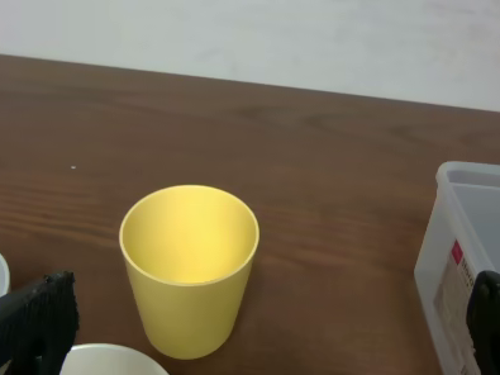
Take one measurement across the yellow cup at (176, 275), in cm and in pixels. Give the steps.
Physical span ≈ 9.9 cm
Edge pixels: (155, 347), (204, 186)
Span in pixels = √((204 − 155)² + (347 − 186)²) = 168 px
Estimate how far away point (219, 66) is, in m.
0.595
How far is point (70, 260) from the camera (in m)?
0.300
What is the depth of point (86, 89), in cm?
53.6
